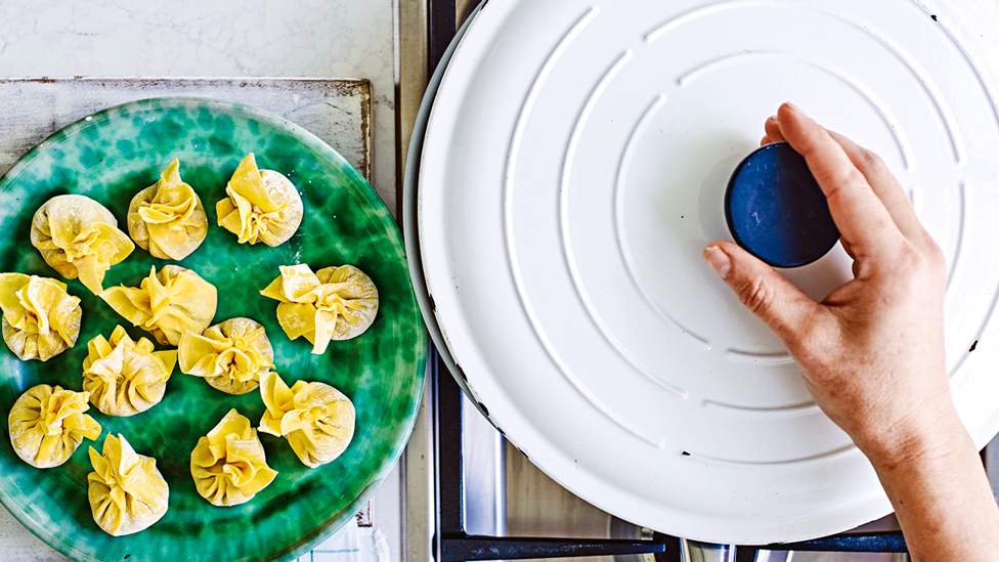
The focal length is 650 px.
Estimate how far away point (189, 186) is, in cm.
34.9
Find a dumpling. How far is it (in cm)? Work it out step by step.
Position in the image: (166, 303)
Opposite edges: (98, 295), (217, 304)
Size in the image = √((217 − 98)² + (304 − 295)²) = 119 px
Physical size ≈ 6.3 cm
Distance from the camera = focal length × physical size / size in the image = 650 × 6.3 / 119 = 34.4 cm
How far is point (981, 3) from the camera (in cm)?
26.1
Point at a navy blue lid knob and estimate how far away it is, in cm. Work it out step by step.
Position in the image: (779, 208)
Opposite edges: (749, 154), (808, 263)
Size in the image = √((808 − 749)² + (263 − 154)²) = 124 px
Physical size ≈ 4.7 cm
Distance from the camera = focal length × physical size / size in the image = 650 × 4.7 / 124 = 24.6 cm
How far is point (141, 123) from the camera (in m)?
0.356
